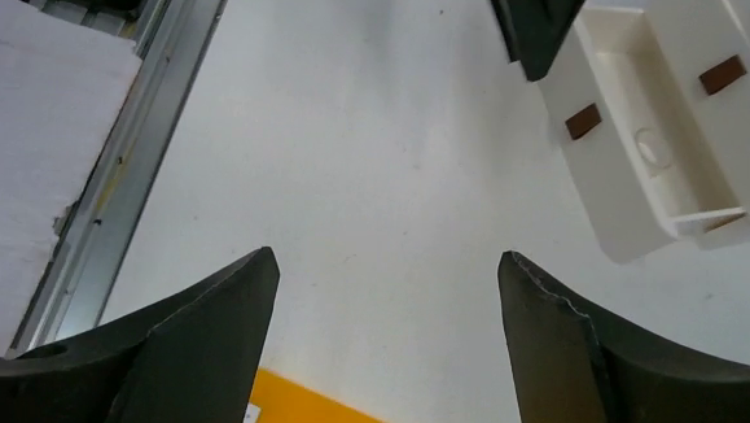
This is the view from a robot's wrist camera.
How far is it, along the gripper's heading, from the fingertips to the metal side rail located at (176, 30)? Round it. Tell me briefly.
32 centimetres more.

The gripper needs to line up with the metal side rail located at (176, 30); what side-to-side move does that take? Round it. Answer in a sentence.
It's 20 centimetres left.

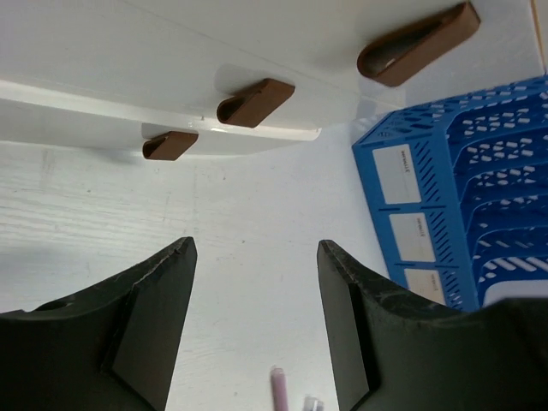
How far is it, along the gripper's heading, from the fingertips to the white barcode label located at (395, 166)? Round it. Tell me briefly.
26 centimetres more.

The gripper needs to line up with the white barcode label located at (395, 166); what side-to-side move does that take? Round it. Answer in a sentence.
It's 18 centimetres right.

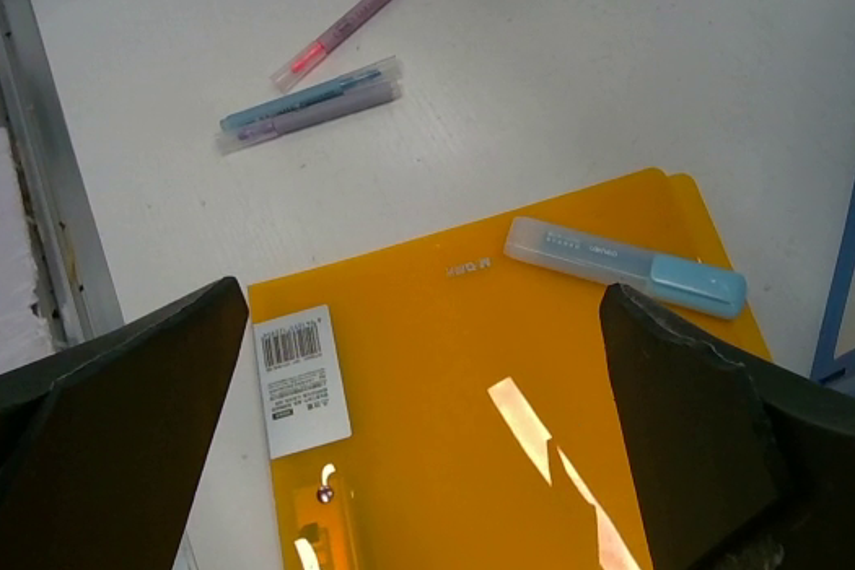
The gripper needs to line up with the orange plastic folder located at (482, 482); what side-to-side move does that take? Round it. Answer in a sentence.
It's 2 centimetres right.

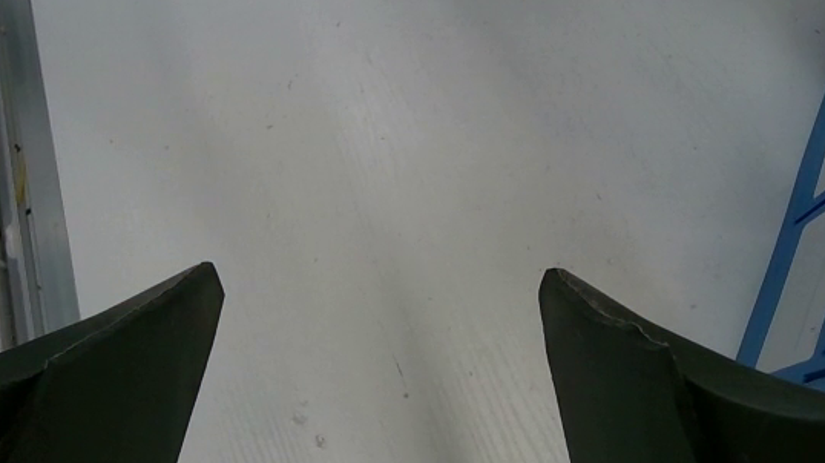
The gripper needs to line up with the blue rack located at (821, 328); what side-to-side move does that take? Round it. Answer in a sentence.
It's 17 centimetres right.

